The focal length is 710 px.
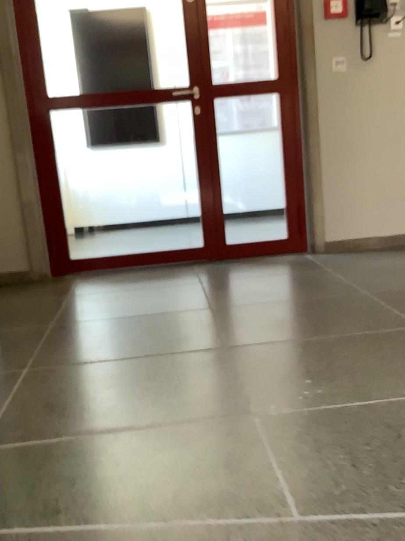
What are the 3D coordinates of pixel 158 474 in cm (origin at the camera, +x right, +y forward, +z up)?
(-10, 161, -46)

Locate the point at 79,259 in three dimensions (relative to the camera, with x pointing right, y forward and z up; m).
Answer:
(-0.78, 4.52, 0.07)

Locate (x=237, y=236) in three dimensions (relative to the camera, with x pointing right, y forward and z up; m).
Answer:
(0.24, 4.80, 0.23)

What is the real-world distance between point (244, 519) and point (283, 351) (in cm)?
108

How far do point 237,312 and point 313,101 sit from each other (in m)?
1.92

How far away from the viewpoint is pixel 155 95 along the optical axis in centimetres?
446

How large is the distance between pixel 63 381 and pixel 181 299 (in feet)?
3.85

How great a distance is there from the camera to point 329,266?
12.9 ft

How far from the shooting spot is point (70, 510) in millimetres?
1475

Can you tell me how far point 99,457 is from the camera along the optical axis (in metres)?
1.72

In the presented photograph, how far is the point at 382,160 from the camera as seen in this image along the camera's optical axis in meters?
4.52

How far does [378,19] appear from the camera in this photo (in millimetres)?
4354

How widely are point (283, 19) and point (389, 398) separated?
312 centimetres

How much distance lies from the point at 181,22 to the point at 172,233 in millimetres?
1314

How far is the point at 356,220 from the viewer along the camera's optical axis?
456cm

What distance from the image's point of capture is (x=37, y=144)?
4.38m

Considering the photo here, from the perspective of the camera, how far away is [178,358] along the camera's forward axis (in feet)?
8.07

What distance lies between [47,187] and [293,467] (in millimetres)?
3221
